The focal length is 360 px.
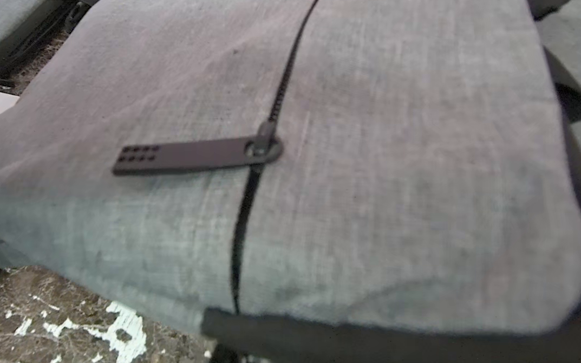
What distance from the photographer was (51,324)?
0.738ft

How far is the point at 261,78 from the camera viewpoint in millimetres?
97

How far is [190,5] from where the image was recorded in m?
0.22

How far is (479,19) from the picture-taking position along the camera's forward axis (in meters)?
0.10

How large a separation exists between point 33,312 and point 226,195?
0.747ft

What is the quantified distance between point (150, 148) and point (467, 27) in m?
0.09

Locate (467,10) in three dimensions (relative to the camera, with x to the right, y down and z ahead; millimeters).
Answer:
(51, -47, 107)

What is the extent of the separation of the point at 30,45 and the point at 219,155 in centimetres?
39.2

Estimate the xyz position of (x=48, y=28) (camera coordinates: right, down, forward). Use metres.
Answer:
(-0.263, -0.155, 0.360)

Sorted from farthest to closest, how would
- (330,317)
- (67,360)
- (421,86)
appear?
(67,360) > (421,86) > (330,317)

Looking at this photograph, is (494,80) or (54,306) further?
(54,306)

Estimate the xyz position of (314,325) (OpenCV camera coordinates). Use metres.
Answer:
(0.004, 0.023, 0.068)

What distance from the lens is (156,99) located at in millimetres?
104

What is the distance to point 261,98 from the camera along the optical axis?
0.09m

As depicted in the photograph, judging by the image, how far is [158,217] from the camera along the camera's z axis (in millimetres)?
77

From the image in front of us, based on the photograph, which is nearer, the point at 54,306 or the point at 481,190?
the point at 481,190

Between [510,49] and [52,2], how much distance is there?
0.44 metres

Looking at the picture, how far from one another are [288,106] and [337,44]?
28 mm

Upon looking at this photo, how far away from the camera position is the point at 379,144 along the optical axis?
0.258 ft

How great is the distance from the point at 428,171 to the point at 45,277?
0.860 feet

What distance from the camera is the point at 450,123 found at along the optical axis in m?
0.08

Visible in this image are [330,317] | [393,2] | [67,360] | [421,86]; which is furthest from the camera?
[67,360]

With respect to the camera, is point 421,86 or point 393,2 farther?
point 393,2
